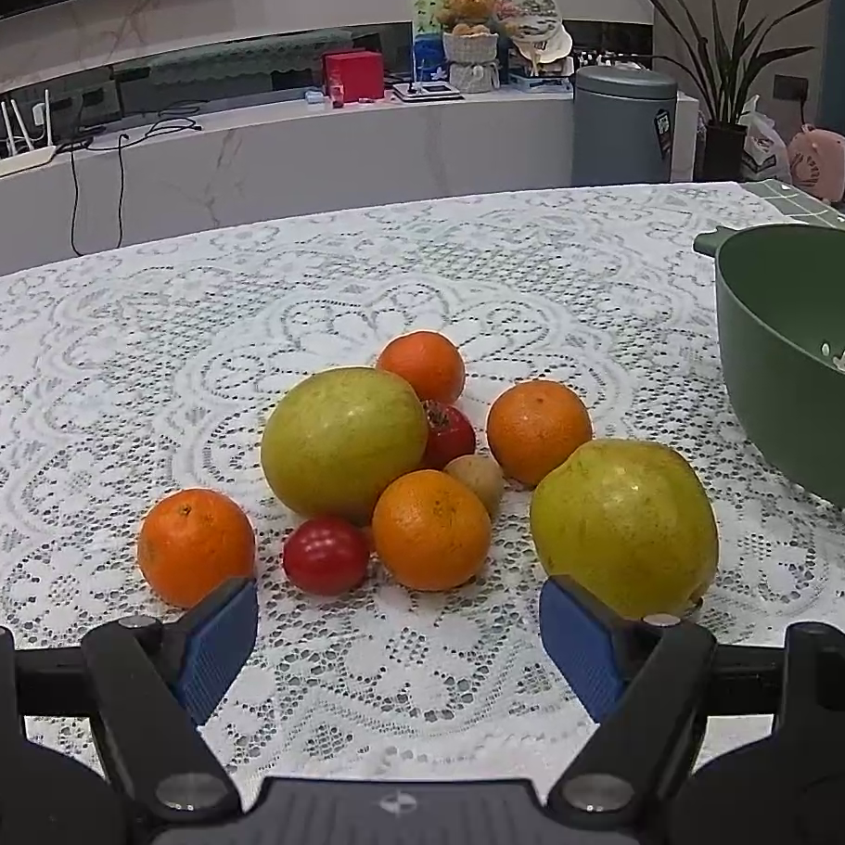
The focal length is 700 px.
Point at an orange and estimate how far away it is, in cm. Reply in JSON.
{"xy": [431, 528], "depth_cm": 24.7}
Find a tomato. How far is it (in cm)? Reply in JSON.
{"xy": [324, 557], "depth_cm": 25.5}
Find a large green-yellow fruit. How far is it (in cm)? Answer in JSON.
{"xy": [622, 516], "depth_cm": 21.7}
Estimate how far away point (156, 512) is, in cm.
25.5
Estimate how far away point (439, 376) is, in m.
0.331
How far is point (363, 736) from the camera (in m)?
0.215
